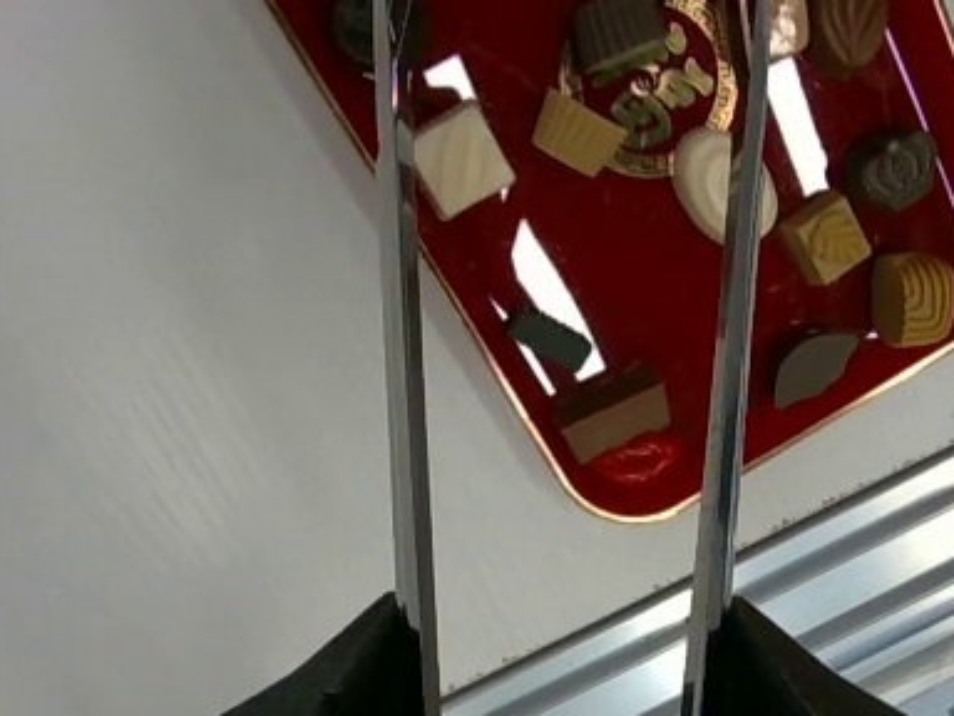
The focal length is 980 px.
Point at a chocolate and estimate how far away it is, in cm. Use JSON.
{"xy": [848, 1], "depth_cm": 27.8}
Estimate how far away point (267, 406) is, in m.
0.306
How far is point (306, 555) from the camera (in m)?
0.325
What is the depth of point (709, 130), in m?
0.292
